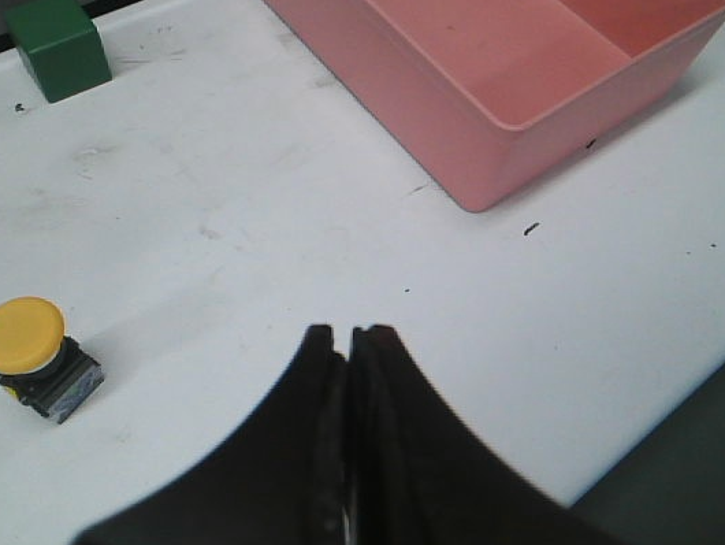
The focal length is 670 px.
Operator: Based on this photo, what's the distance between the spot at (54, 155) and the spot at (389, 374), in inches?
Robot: 16.5 in.
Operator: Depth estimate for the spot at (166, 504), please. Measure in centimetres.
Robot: 6.7 cm.
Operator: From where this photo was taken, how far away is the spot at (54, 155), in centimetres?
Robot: 45.4 cm.
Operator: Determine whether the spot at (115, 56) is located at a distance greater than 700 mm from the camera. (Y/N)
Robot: N.
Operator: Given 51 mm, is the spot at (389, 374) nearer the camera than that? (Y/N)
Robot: N.
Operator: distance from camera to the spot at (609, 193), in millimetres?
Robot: 480 mm.
